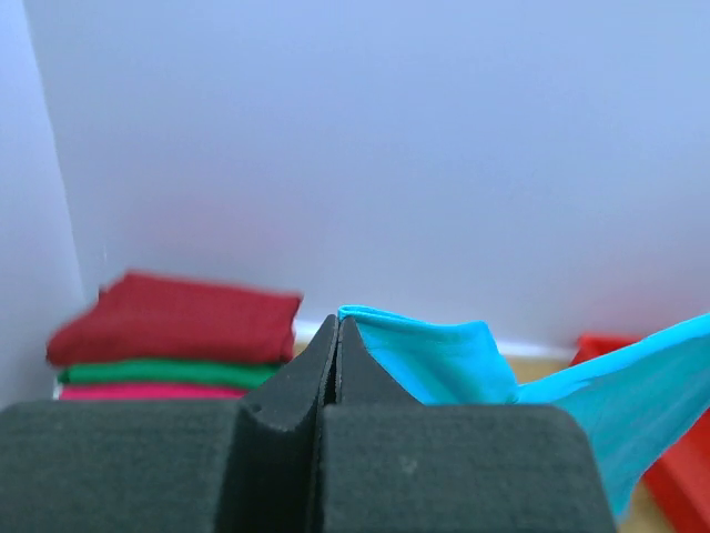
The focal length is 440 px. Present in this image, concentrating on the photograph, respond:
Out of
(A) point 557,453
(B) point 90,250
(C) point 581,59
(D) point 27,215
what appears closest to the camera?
(A) point 557,453

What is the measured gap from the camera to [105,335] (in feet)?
1.58

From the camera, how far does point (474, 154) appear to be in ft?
2.09

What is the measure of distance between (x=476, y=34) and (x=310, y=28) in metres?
0.21

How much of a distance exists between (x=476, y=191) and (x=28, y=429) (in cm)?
68.6

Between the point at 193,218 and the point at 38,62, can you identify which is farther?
the point at 193,218

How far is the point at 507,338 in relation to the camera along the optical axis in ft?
2.91

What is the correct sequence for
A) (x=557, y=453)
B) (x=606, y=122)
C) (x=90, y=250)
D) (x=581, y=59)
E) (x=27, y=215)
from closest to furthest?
(x=557, y=453)
(x=27, y=215)
(x=581, y=59)
(x=606, y=122)
(x=90, y=250)

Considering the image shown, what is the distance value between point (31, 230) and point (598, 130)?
0.78 meters

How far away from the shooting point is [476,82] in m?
0.57

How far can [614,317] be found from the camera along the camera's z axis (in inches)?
34.58

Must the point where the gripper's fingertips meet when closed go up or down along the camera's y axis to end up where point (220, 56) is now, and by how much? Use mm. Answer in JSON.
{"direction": "up", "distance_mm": 282}

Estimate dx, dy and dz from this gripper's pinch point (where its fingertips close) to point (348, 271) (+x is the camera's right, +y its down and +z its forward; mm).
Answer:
(-9, -19, 596)

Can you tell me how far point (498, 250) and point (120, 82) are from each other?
0.61m

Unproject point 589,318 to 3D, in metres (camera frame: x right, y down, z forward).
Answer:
(0.469, 0.094, 0.874)

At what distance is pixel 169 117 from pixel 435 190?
38.8 centimetres

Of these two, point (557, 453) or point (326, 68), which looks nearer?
point (557, 453)

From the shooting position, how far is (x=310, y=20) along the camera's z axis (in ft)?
1.68

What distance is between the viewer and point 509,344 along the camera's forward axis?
2.923 feet

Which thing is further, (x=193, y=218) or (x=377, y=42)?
(x=193, y=218)

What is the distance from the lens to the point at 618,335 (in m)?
0.90

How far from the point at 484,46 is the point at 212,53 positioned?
13.32 inches

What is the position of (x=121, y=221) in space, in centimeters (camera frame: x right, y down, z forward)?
(-35.7, -7.6, 65.1)

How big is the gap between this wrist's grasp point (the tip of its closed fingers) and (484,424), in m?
0.12

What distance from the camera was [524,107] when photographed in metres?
0.60

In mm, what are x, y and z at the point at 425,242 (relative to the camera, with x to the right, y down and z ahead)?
(112, -48, 722)

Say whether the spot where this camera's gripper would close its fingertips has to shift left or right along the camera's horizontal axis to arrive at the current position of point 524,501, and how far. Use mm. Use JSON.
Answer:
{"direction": "right", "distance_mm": 18}
